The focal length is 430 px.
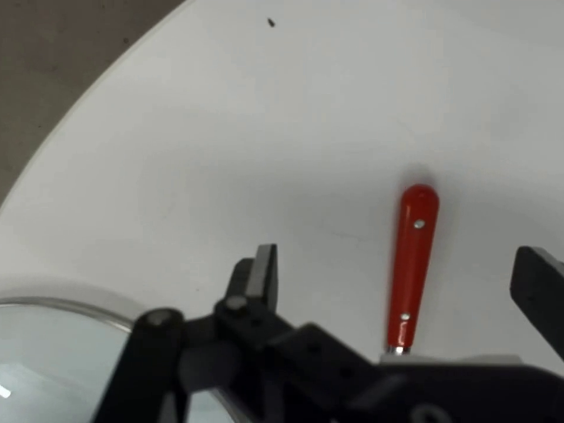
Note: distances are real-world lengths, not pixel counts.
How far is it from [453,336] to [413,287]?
1.67 inches

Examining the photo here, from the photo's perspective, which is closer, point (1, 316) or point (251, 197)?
point (251, 197)

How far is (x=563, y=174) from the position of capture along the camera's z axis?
18.9 cm

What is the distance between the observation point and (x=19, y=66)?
0.99 metres

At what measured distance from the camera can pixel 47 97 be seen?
39.63 inches

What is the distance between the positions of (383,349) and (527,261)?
111mm

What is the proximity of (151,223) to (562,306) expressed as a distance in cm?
18.0

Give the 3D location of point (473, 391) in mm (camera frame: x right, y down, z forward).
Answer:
(39, 37, 86)

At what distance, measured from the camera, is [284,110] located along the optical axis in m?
0.19

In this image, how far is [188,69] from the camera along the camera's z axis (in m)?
0.19

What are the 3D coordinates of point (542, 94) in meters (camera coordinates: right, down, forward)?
(0.112, -0.050, 0.178)

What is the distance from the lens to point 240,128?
0.654ft

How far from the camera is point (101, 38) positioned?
0.95 m

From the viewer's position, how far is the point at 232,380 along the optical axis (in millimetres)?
118

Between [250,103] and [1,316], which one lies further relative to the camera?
[1,316]

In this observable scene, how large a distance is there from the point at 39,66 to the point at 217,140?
96.9 cm

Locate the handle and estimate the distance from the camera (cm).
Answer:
(413,265), 20.5 cm

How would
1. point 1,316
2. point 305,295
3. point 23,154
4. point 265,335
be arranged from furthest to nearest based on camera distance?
point 23,154
point 1,316
point 305,295
point 265,335
